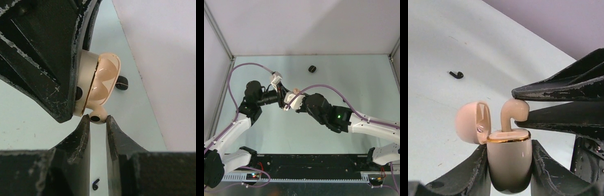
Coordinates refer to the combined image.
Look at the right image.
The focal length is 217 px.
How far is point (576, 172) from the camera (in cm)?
47.5
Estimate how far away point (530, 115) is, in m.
0.14
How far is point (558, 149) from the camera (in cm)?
49.5
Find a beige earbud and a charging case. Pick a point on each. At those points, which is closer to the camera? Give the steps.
Beige earbud: pixel (511, 116), depth ~ 13.9 cm
Charging case: pixel (509, 164), depth ~ 10.1 cm
Depths: 10.1 < 13.9
Closer: charging case
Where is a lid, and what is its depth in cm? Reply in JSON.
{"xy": [470, 121], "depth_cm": 10.2}
